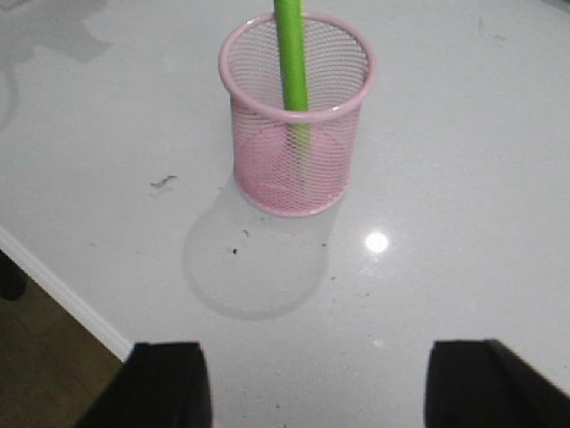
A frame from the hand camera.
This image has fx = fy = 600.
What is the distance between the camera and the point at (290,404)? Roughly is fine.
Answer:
34cm
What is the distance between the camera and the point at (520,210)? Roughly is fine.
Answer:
41cm
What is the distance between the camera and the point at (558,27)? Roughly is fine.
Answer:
52cm
